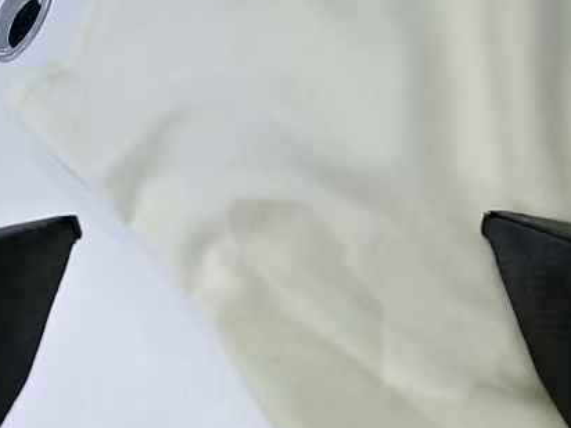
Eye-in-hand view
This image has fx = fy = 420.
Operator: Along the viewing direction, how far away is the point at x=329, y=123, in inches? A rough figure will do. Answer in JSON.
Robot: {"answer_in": 5}
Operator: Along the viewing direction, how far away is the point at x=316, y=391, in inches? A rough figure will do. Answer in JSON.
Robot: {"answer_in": 4}
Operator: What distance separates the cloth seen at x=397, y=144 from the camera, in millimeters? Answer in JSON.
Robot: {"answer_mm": 110}
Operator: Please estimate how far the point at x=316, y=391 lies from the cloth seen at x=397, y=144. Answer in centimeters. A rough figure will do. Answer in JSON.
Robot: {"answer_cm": 7}
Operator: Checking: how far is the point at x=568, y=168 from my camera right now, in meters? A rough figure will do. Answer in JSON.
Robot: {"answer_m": 0.09}
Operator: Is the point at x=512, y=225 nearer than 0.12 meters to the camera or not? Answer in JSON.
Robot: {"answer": true}
